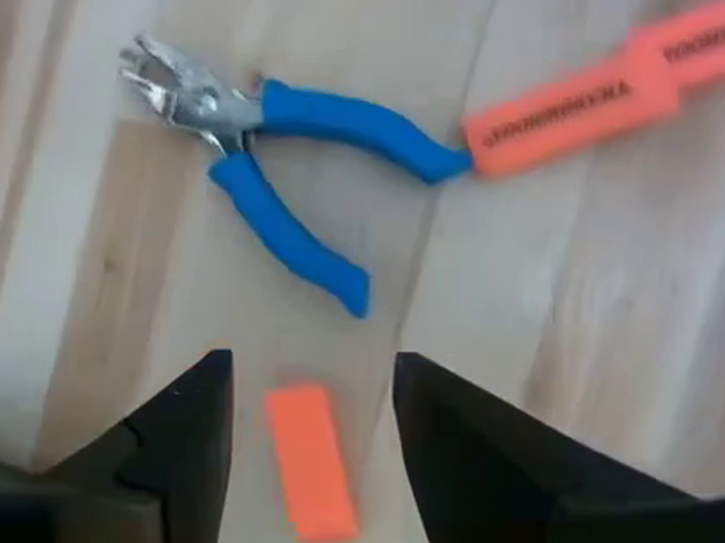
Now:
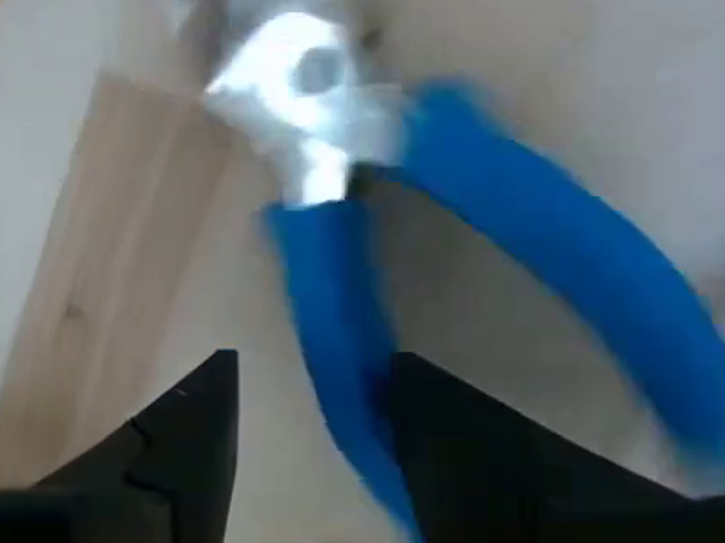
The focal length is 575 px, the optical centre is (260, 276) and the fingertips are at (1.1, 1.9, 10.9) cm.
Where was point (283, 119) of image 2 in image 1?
[204, 118]
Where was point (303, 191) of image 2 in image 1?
[227, 145]
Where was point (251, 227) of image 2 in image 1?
[208, 183]
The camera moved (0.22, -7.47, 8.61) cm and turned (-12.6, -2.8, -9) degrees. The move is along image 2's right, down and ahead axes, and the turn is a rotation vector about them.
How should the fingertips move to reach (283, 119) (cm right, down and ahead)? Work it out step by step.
In image 1: (204, 118)
Lens distortion: small
Corrected for the turn = (204, 118) rotated by (12.6, 2.8, 9) degrees = (267, -34)
Disparity in y = -34 - 119 = -153 px
Pixels from centre = -34 - 276 = -310 px
Depth = (focal length * move down - pixels from centre * move ahead) / disparity = (575 * (-7.47) - (-310) * 8.61) / (-153) = (-4295.25 - (-2669.1)) / (-153) = -1626.15 / (-153) = 10.6 cm
Right of the camera = (x - centre x) * depth / focal length = (283 - 260) * 10.6 / 575 = 0.4 cm
Down from the camera = (y - centre y) * depth / focal length = (119 - 276) * 10.6 / 575 = -2.9 cm
From the fingertips = (right, down, depth) - fingertips = (0.4, -2.9, 10.6) - (1.1, 1.9, 10.9) = (-0.7, -4.8, -0.3) cm
Between the fingers? no
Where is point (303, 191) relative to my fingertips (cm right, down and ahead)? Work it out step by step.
In image 1: (227, 145)
Lens distortion: small
Corrected for the turn = (227, 145) rotated by (12.6, 2.8, 9) degrees = (287, 2)
Disparity in y = 2 - 191 = -189 px
Pixels from centre = 2 - 276 = -274 px
Depth = (focal length * move down - pixels from centre * move ahead) / disparity = (575 * (-7.47) - (-274) * 8.61) / (-189) = (-4295.25 - (-2359.14)) / (-189) = -1936.11 / (-189) = 10.2 cm
Right of the camera = (x - centre x) * depth / focal length = (303 - 260) * 10.2 / 575 = 0.8 cm
Down from the camera = (y - centre y) * depth / focal length = (191 - 276) * 10.2 / 575 = -1.5 cm
From the fingertips = (right, down, depth) - fingertips = (0.8, -1.5, 10.2) - (1.1, 1.9, 10.9) = (-0.3, -3.4, -0.7) cm
Between the fingers? no
